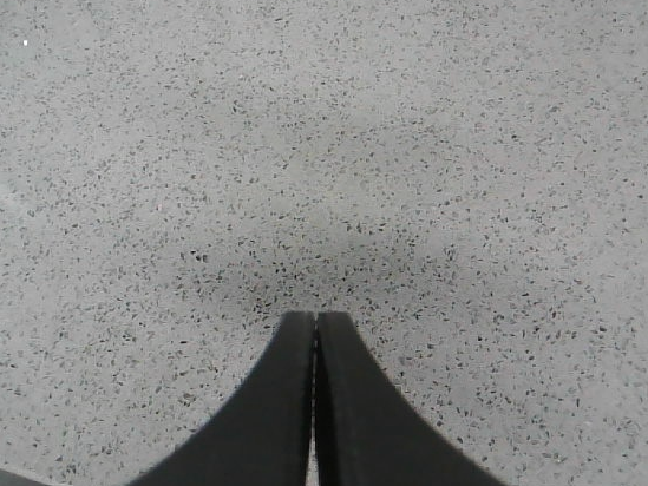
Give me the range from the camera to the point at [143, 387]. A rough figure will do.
Approximately 28 centimeters
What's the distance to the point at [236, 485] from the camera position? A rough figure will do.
Approximately 6 centimeters
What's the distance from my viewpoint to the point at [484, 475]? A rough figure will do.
Approximately 7 centimeters
